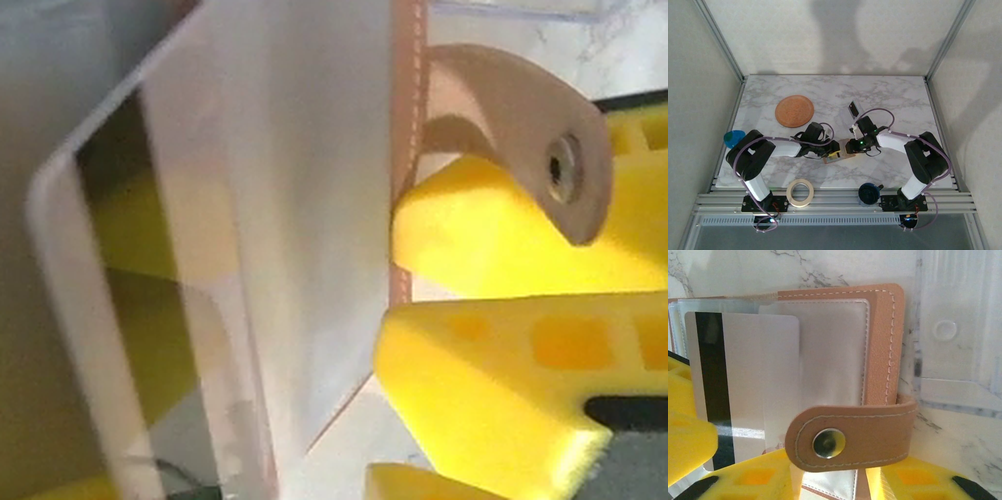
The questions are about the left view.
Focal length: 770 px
Question: Is the card located at 166,346 located more distant from the camera compared to the spot at 550,192? True or false?
Answer: False.

Question: How far is the spot at 427,119 from me, looking through this camera? I need it in inches. Digits only.
Answer: 5.3

Question: From the camera, how far is the spot at 444,259? I need it in inches. Digits only.
Answer: 6.0

Question: Between the spot at 503,180 and the spot at 530,426, which is nearer the lens?
Answer: spot at 530,426

Question: What's the distance to the spot at 111,47 from the camera position? I need it in inches. Digits only.
Answer: 2.9

